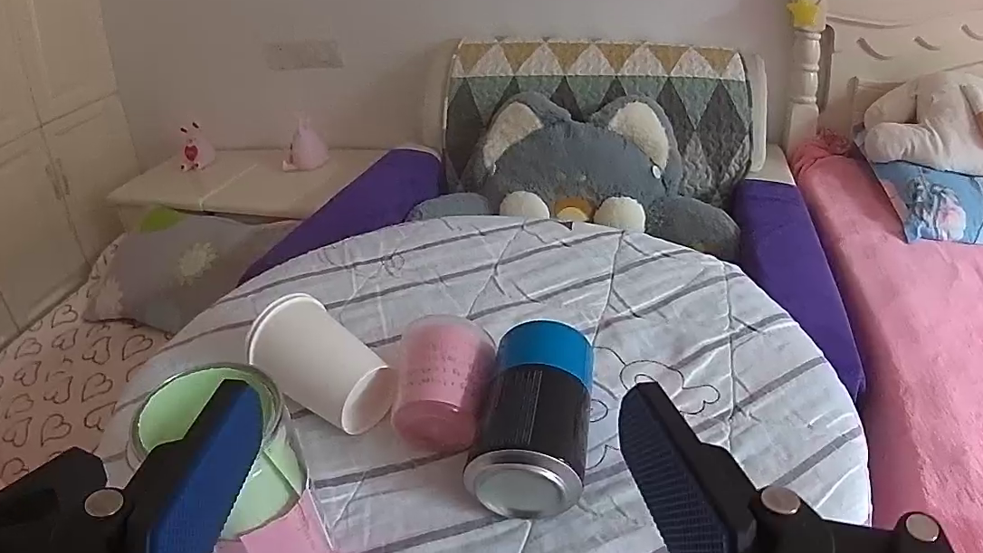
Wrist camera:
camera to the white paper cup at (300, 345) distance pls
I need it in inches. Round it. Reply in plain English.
The depth is 14 in.

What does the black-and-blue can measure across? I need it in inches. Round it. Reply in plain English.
About 2 in across.

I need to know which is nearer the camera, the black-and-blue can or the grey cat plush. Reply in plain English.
Going with the black-and-blue can.

